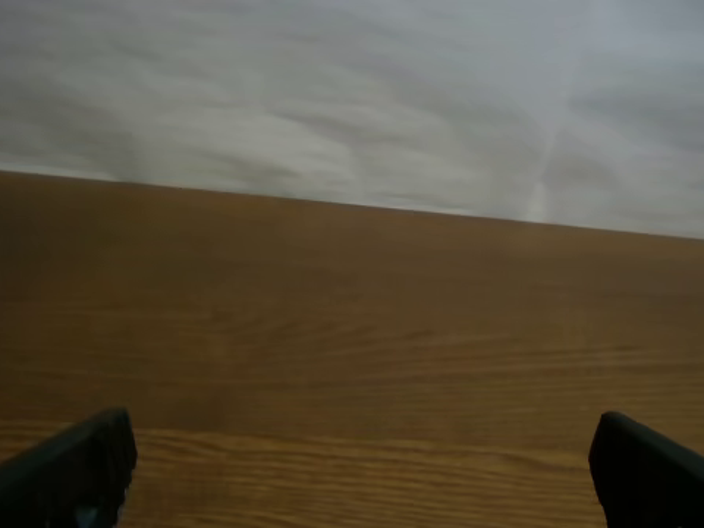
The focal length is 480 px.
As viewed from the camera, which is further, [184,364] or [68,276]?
[68,276]

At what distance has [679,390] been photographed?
38.0 cm

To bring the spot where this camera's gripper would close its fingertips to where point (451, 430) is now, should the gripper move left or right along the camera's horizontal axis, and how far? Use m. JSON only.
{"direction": "right", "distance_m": 0.066}

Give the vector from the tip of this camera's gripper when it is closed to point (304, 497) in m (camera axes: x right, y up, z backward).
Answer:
(-0.028, -0.097, -0.173)

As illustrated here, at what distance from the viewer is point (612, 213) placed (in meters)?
0.649

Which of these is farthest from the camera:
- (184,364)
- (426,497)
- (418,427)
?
(184,364)

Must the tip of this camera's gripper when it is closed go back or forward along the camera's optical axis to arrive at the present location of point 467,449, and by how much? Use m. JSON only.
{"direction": "forward", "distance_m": 0.213}

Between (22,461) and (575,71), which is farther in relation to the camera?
(575,71)

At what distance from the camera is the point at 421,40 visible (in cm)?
53.6

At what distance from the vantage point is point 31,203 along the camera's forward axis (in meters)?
0.540

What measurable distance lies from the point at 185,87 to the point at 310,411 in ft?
1.372

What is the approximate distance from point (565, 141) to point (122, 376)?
55.7 centimetres

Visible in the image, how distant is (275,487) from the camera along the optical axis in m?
0.273

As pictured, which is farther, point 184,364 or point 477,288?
point 477,288

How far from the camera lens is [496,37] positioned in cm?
53.6

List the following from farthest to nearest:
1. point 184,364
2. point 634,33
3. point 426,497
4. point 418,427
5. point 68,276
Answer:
point 634,33
point 68,276
point 184,364
point 418,427
point 426,497

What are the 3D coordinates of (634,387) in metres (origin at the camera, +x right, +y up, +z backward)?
(0.228, -0.100, -0.378)

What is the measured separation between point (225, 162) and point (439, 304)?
332mm

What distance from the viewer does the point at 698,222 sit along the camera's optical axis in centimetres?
65.4

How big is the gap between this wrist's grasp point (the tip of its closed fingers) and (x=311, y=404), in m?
0.243

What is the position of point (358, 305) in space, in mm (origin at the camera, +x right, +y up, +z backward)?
(6, -38, -437)

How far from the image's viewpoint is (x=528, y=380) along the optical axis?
372 millimetres

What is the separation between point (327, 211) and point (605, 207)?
1.244 feet

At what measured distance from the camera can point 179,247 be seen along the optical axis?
49.2cm

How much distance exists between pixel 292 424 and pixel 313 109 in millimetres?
391

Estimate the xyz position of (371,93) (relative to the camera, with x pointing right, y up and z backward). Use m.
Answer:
(0.024, 0.203, -0.566)

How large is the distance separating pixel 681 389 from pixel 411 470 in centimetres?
25.0
